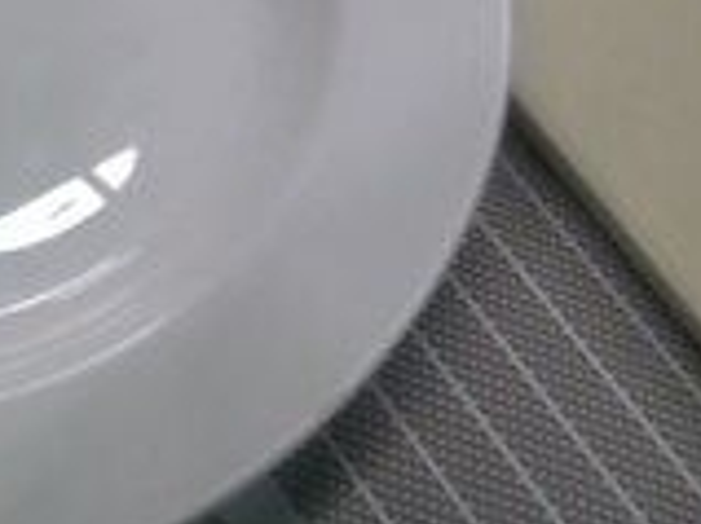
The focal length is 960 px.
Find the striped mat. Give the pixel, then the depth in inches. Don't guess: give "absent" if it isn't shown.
(487, 495), 7.0 in
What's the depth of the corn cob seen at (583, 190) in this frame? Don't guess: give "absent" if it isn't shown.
absent
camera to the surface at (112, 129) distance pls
Approximately 7.2 in.
